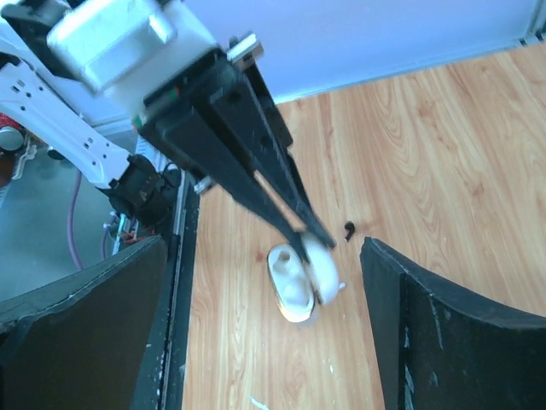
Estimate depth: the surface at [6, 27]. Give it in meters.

0.287 metres, roughly.

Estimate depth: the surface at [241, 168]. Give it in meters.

0.204 metres, roughly.

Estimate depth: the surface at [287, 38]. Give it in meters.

0.738 metres, roughly.

